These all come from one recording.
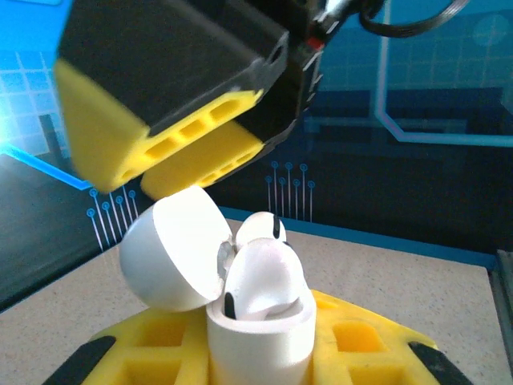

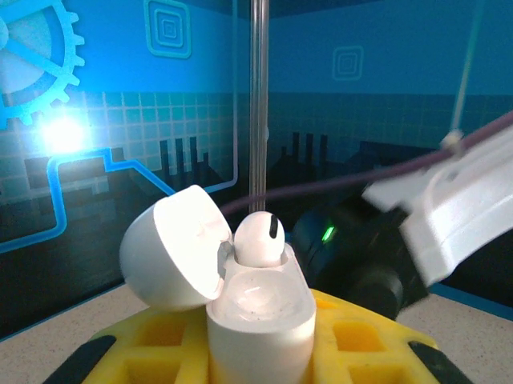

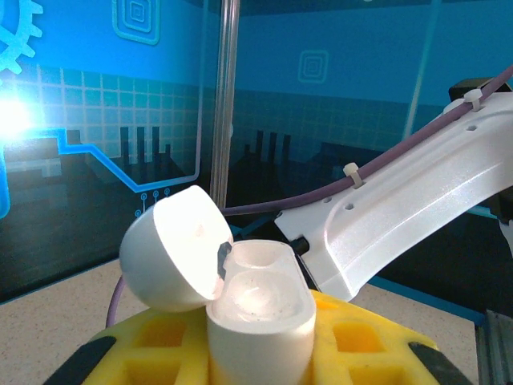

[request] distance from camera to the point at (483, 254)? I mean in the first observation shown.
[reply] 581 millimetres
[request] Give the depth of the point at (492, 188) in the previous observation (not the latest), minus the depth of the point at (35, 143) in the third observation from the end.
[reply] -378 millimetres
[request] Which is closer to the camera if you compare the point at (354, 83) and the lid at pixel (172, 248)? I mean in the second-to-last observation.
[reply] the lid at pixel (172, 248)
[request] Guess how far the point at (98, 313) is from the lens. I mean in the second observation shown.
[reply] 586 millimetres
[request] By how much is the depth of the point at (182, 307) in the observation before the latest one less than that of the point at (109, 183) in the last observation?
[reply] 627 millimetres
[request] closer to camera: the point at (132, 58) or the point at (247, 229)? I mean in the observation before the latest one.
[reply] the point at (247, 229)
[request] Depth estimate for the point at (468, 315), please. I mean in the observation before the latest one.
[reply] 586 millimetres
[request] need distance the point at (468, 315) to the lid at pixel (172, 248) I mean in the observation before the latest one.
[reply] 711 millimetres
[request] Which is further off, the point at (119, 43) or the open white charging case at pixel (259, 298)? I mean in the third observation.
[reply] the point at (119, 43)
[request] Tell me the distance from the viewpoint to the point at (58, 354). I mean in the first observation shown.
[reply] 424 millimetres
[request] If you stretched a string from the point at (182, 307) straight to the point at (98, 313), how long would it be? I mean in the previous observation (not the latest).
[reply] 635 millimetres
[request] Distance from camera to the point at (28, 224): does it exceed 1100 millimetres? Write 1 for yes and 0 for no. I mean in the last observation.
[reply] 0
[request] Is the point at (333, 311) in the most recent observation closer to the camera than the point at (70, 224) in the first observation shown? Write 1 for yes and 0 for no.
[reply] 1
